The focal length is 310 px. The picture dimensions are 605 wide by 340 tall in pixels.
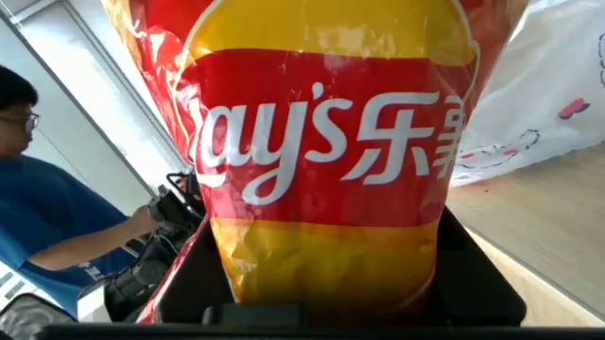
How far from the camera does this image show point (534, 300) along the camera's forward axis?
22.7 cm

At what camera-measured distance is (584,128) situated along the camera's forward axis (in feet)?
1.051

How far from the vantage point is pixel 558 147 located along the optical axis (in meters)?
0.341

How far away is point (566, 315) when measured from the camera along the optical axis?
20.8cm

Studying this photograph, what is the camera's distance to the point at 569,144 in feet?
1.088
